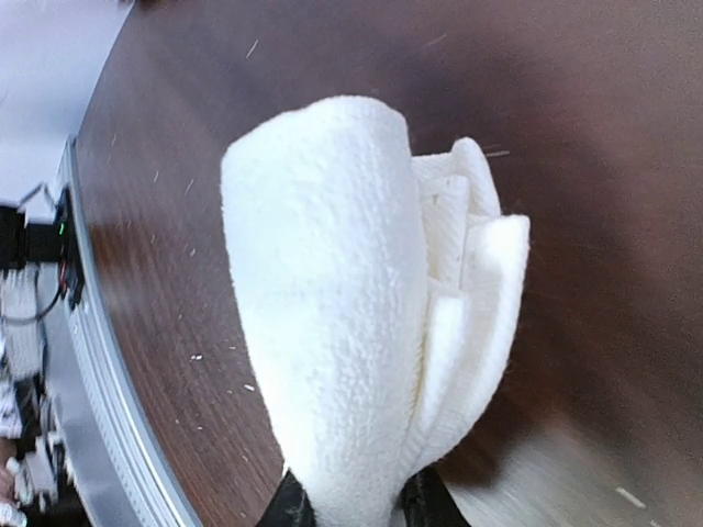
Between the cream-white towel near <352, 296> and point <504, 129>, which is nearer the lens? the cream-white towel near <352, 296>
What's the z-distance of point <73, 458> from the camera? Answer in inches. 19.8 in
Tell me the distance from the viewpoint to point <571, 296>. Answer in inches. 4.3 in
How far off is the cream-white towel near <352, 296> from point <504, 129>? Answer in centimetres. 9.6 cm
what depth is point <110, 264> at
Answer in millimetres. 318 mm
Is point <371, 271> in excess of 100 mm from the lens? no
